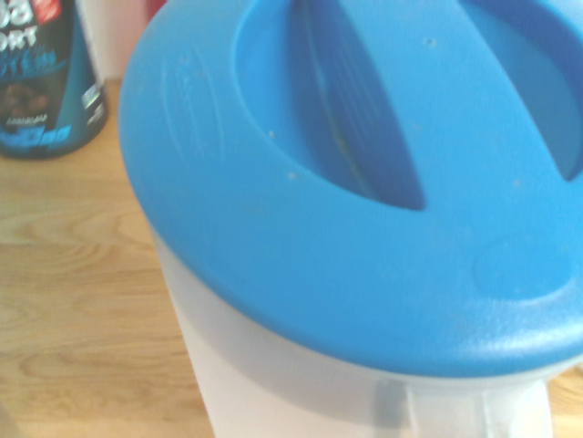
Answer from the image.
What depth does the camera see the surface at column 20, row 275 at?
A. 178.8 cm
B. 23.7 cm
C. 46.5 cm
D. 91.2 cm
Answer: C. 46.5 cm
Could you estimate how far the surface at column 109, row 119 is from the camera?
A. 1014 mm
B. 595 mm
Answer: B. 595 mm
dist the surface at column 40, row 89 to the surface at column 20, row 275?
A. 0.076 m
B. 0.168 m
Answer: B. 0.168 m
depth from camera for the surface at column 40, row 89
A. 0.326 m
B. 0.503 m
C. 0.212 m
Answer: B. 0.503 m
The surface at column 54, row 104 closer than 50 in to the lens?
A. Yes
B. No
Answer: A. Yes
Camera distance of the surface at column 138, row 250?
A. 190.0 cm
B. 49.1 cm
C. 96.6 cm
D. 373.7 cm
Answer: B. 49.1 cm
